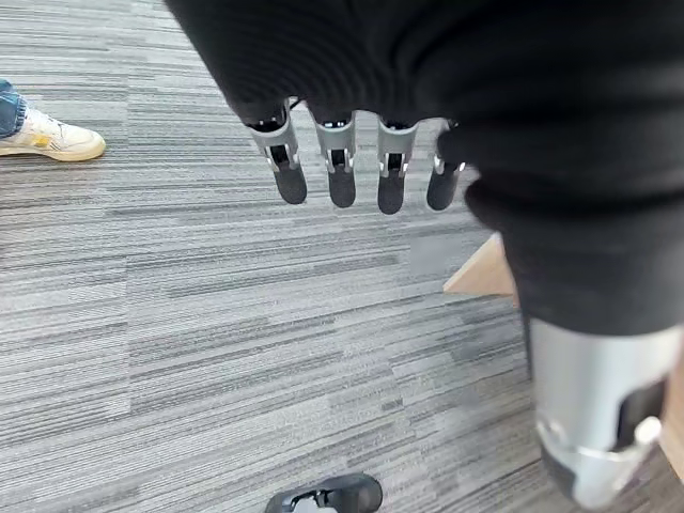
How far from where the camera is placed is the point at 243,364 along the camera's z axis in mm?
574

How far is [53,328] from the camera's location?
1.747 ft

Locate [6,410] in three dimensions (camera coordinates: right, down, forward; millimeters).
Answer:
(-484, 190, 468)

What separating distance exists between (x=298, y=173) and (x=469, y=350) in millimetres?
632

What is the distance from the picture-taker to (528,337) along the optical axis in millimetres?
79

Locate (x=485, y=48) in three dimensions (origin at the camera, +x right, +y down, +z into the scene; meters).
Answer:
(0.020, -0.034, 0.049)

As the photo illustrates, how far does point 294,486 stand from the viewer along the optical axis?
20.04 inches

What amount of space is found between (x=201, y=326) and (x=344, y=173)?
509 mm

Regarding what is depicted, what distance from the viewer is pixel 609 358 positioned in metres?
0.067

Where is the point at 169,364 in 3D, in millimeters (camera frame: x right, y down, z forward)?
(-293, 144, 547)

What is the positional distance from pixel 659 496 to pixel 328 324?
2.490 feet

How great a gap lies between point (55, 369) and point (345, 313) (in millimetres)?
470

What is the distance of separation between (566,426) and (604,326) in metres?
0.031

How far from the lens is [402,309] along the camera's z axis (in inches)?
27.61

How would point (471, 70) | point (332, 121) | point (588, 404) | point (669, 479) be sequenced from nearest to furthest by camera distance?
point (471, 70), point (588, 404), point (332, 121), point (669, 479)

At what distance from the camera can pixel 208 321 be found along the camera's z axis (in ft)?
1.954

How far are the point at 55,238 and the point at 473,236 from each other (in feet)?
2.899

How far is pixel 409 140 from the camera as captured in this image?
0.143m

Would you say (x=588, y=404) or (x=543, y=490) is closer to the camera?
(x=588, y=404)

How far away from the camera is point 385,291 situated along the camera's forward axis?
0.714 meters

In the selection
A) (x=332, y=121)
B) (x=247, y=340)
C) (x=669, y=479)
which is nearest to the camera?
(x=332, y=121)

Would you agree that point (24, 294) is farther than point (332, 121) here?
Yes

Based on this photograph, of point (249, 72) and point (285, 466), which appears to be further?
point (285, 466)
